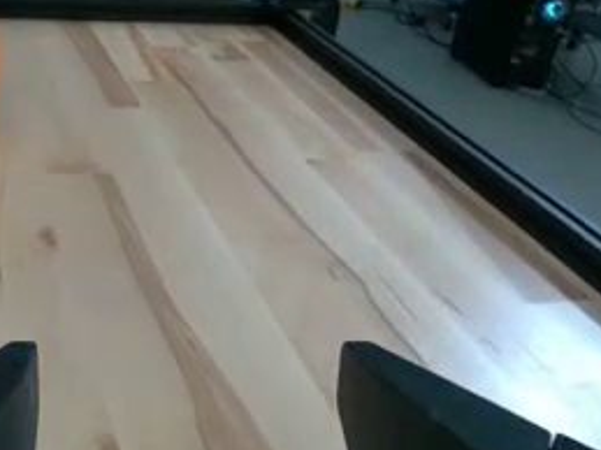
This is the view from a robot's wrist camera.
1. Report the depth difference of pixel [12, 59] with respect to pixel [145, 325].
Something like 23.9 centimeters.
2. Report the depth difference of pixel [548, 151] with respect to pixel [483, 330].
Something like 251.2 centimeters.
3. Report the depth difference of pixel [576, 277] with respect to pixel [300, 314].
Something like 8.3 centimeters.
